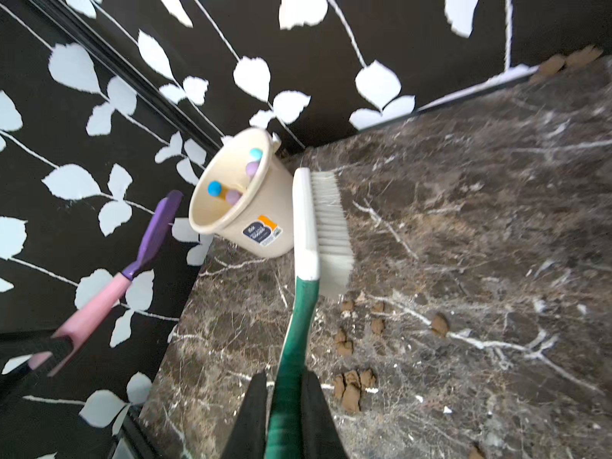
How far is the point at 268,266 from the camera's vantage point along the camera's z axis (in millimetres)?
567

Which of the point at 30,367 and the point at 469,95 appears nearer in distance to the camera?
the point at 30,367

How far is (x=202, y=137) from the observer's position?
0.798m

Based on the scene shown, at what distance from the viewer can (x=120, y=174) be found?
0.628 metres

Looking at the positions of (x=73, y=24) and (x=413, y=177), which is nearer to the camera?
(x=413, y=177)

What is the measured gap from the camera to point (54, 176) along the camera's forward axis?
0.523m

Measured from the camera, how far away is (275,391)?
0.277 ft

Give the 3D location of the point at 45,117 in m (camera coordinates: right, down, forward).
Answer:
(-0.575, -0.230, 0.517)

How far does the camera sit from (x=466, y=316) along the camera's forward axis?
0.328 meters

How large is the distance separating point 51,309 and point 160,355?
28.6 cm

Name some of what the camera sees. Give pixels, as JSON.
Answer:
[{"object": "white-bristled brush", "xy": [326, 227]}]

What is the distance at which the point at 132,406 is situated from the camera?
62.0 cm

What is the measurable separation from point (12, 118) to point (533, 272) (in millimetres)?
911

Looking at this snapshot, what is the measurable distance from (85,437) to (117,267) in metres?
0.371

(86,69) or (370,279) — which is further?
(86,69)

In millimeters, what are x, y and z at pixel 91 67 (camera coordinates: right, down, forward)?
(-528, -370, 590)

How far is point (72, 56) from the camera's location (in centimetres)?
56.2

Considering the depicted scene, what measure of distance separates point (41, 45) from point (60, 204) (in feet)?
1.075
